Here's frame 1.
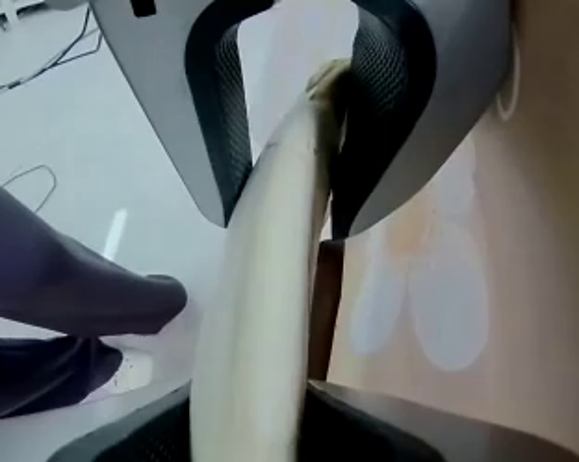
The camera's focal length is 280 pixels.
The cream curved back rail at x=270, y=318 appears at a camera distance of 7.3 cm.
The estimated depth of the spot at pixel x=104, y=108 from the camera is 96.3 cm.
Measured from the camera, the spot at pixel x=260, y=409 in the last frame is 6.2 cm away.
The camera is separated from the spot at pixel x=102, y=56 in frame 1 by 109.0 cm.
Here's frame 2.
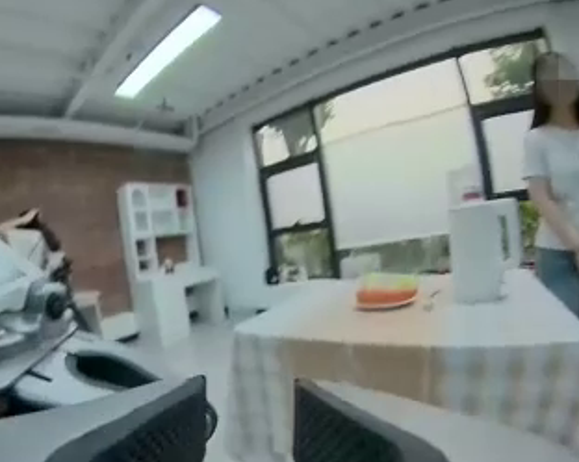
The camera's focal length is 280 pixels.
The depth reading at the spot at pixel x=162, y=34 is 201.5 cm.
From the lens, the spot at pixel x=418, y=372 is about 50.0 cm away.
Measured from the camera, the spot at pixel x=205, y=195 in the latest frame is 397.7 cm away.
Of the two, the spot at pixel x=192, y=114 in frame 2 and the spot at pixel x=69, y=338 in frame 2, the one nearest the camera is the spot at pixel x=69, y=338 in frame 2.
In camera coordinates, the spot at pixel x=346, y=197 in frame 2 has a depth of 326.5 cm.
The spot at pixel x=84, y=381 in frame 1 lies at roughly 48.9 cm from the camera.
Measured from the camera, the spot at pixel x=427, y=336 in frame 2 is 52.2 cm away.
